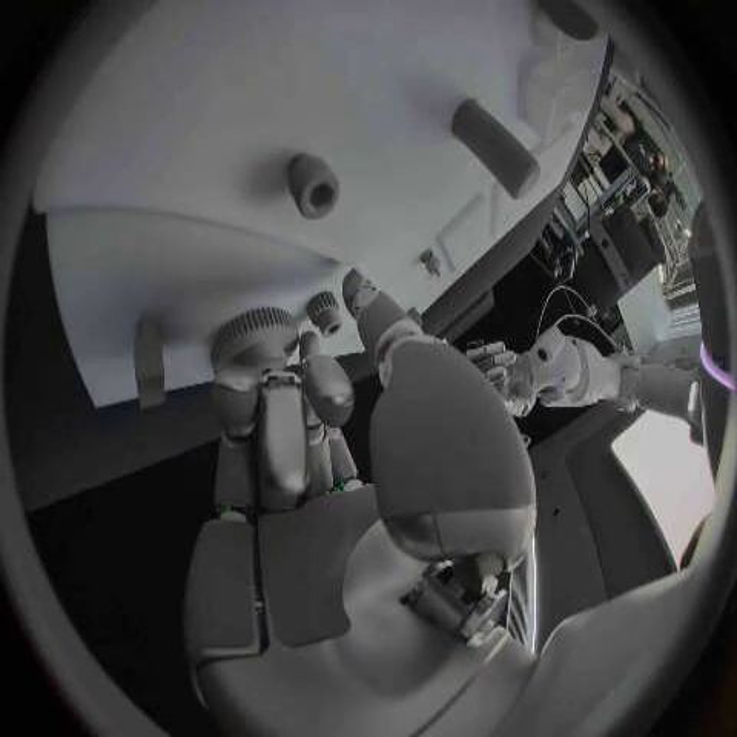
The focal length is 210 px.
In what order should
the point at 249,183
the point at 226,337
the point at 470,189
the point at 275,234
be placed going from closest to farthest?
the point at 249,183 < the point at 275,234 < the point at 226,337 < the point at 470,189

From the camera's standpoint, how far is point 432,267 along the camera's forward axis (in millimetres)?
169

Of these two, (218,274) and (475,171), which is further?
(475,171)

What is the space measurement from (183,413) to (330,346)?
6.13 inches

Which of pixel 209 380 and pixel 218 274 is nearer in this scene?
pixel 218 274

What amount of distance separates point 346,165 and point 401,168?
0.03 metres

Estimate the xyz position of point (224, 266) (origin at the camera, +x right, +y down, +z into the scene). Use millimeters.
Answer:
(-59, -34, 73)

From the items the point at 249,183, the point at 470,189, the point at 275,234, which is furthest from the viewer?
the point at 470,189

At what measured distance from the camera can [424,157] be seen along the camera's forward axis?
7.8cm

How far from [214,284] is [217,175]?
0.160 ft

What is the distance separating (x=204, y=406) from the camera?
0.525 ft

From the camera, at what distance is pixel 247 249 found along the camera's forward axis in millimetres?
75

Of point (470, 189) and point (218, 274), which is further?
point (470, 189)

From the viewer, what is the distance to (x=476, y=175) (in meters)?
0.11

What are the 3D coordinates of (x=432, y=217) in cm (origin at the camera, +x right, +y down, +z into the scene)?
(5.0, -8.6, 12.9)

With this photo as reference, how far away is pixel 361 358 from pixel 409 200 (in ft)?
0.86

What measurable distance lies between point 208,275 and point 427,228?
14.3 centimetres

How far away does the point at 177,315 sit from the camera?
7.2cm

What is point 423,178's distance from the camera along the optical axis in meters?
0.09

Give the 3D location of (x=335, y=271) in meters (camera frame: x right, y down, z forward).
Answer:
(-0.017, -0.048, 0.124)

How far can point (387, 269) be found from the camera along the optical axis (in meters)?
0.16

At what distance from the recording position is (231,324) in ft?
0.33
